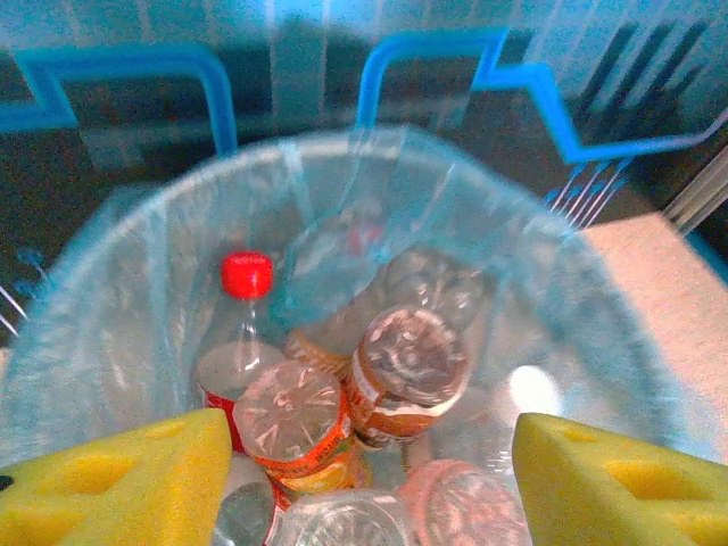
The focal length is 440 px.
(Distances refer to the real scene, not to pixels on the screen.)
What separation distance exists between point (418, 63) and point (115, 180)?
0.827 ft

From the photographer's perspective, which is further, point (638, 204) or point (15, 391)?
point (638, 204)

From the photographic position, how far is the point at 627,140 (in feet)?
1.691

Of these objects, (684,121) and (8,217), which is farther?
(684,121)

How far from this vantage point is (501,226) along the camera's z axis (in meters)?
0.237

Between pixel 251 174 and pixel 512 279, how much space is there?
0.154m

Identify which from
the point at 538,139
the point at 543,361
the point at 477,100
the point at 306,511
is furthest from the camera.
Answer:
the point at 538,139

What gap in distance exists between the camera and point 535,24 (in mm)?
351

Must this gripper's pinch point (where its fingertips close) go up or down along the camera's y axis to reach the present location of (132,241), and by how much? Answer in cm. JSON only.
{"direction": "up", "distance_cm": 4.8}

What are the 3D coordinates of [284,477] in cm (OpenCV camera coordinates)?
(-4.3, 11.2, 24.1)

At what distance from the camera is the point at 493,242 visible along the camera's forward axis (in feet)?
0.794

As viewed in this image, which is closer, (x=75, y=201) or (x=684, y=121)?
(x=75, y=201)

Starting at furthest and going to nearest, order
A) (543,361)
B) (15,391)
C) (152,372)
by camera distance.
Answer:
(543,361) → (152,372) → (15,391)

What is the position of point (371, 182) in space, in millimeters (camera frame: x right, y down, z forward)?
(4, -53, 261)

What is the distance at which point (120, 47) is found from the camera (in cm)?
26.8

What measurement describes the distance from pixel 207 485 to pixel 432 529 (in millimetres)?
159

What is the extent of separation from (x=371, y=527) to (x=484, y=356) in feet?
0.372

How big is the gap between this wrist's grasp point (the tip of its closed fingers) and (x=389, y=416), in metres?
0.142

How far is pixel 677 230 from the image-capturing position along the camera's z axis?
2.225ft

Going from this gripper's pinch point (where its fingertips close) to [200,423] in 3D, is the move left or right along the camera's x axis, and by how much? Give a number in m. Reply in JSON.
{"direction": "left", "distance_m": 0.032}

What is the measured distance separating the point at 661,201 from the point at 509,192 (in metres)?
0.580

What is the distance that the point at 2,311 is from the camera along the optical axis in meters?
0.406

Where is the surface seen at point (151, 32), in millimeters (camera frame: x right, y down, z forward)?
(-129, -147, 267)

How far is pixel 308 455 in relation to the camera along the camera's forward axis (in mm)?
231

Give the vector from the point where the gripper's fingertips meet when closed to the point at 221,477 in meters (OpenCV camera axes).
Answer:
(-0.030, 0.007, -0.004)

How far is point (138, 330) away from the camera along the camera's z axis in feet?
0.683

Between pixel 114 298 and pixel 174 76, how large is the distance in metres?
0.173
